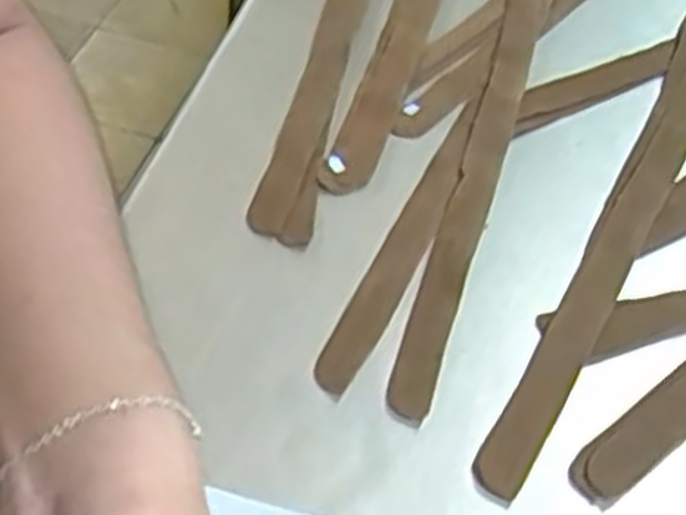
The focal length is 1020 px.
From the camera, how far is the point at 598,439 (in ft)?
1.26

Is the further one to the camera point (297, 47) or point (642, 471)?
point (297, 47)

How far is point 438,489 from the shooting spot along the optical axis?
369 millimetres

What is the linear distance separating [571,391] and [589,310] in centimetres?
4.1

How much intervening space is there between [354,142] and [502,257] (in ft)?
0.30

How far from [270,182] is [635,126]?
0.18 meters

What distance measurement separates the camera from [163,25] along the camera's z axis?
169.3cm

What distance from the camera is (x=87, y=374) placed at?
25.2 centimetres

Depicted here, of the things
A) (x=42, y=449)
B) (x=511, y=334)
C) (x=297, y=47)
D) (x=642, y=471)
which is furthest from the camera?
(x=297, y=47)

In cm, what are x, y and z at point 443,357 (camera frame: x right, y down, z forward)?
(3.9, 3.9, 40.1)

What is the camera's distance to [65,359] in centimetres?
25.3

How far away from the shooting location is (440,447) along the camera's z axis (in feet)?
1.24

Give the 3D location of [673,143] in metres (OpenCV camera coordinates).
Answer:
(0.157, -0.054, 0.481)

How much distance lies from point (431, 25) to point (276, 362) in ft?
0.71

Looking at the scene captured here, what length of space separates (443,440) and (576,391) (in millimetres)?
59

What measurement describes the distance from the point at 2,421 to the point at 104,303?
41 mm

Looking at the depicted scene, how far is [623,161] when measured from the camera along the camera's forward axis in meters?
0.48

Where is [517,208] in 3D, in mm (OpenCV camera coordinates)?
(78, -22, 457)

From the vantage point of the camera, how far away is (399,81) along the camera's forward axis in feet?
1.64

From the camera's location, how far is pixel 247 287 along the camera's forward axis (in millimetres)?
424

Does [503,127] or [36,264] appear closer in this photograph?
[36,264]

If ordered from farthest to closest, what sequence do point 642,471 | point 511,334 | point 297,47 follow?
point 297,47 > point 511,334 > point 642,471
